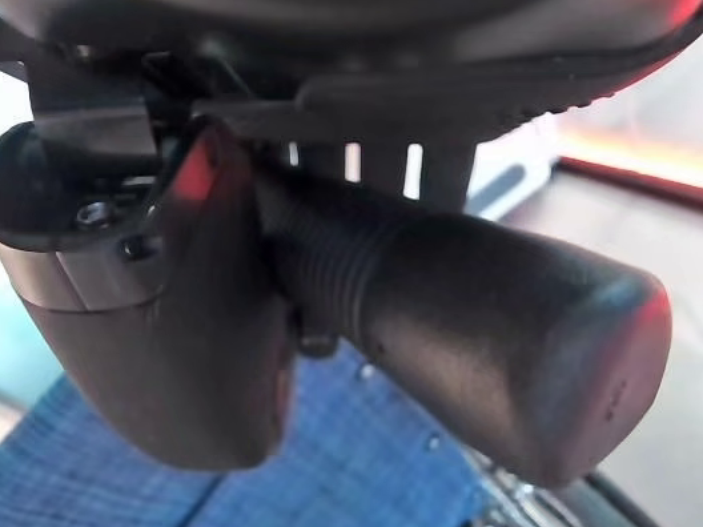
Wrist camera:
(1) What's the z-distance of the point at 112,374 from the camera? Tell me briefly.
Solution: The point at 112,374 sits about 6.2 centimeters away.
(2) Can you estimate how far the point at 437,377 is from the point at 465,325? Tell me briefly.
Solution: I'd say 1.0 centimeters.
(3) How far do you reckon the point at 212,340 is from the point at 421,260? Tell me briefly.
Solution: 3.8 centimeters or so.
